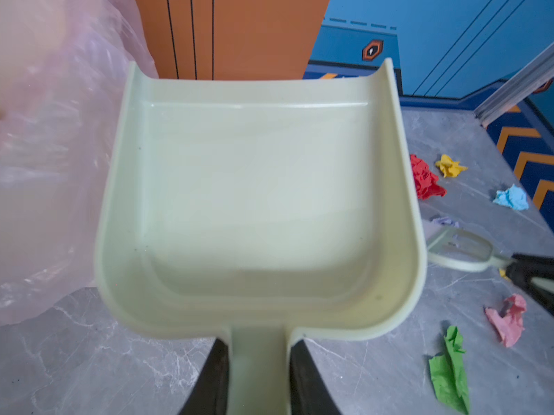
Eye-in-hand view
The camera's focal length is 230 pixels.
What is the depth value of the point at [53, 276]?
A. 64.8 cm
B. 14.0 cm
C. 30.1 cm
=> B
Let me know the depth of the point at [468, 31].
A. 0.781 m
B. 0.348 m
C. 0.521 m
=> C
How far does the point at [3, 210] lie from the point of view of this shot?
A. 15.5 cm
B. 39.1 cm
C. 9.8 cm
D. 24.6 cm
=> C
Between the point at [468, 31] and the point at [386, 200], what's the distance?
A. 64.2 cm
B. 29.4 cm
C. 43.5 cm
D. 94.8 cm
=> A
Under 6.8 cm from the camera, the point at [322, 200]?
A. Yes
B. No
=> B
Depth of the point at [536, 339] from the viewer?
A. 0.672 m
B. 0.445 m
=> B
